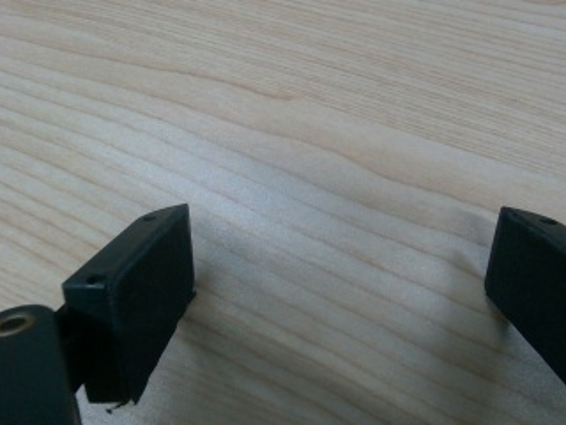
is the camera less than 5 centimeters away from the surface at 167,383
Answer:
no
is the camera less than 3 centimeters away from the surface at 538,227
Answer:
no
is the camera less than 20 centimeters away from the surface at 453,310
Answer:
yes
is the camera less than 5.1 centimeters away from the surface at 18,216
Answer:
no
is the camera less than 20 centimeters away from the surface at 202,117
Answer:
yes
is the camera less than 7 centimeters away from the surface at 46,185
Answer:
no
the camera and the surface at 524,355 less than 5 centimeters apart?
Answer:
no
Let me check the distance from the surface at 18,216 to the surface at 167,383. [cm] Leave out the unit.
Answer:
6.7
